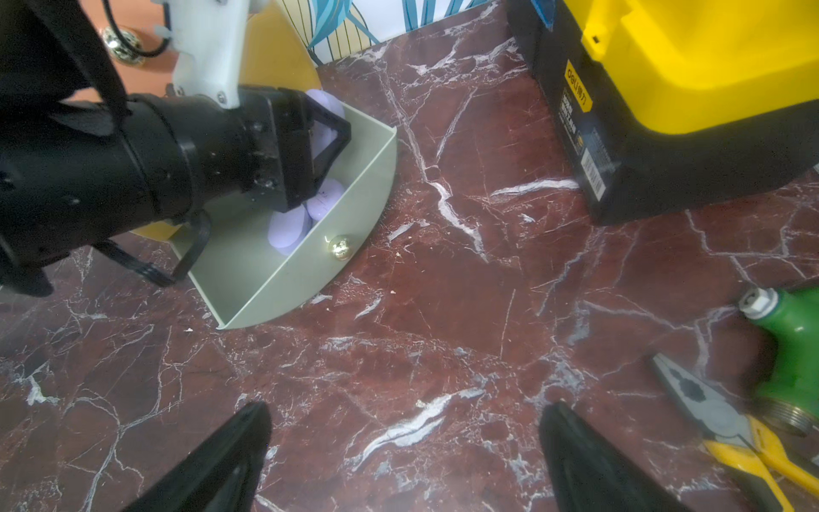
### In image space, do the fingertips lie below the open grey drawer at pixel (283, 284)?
yes

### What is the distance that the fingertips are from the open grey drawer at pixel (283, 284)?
approximately 18.8 cm

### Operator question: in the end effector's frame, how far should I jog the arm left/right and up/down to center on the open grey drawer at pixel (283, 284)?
10.4 cm left, then 4.7 cm down

